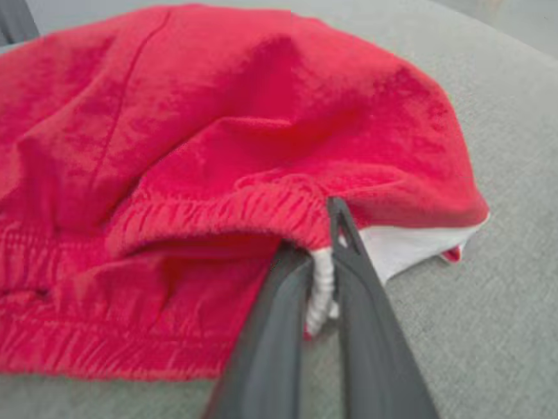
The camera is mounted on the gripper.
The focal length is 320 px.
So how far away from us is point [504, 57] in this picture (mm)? 275 mm
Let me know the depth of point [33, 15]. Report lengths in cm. 45.6 cm
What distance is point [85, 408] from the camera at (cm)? 9.4 cm
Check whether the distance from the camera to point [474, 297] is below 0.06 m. No
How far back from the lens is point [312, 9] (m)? 0.278 m
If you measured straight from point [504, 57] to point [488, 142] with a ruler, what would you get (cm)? 16.3 cm
